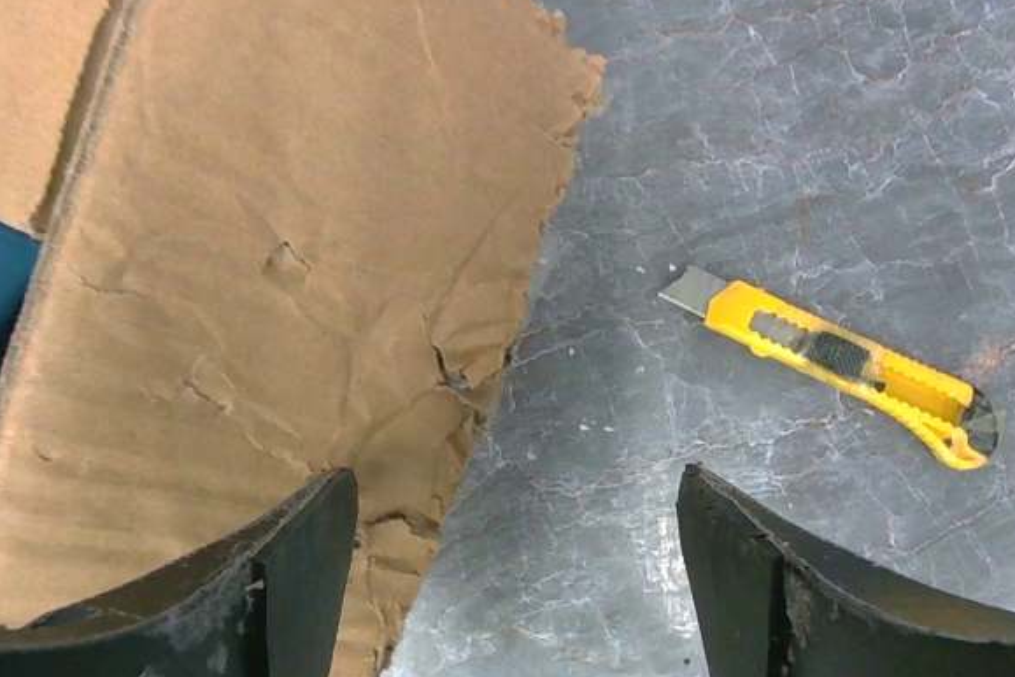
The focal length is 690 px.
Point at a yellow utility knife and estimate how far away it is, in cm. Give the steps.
Position in the image: (944, 409)
Edges: (688, 269), (995, 445)
Size in pixels = √((995 - 688)² + (445 - 269)²) = 354 px
True size ≈ 14.3 cm
Distance = focal length × true size / size in pixels = 690 × 14.3 / 354 = 27.9 cm
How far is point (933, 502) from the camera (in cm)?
28.6
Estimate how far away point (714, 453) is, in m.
0.291
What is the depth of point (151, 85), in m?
0.118
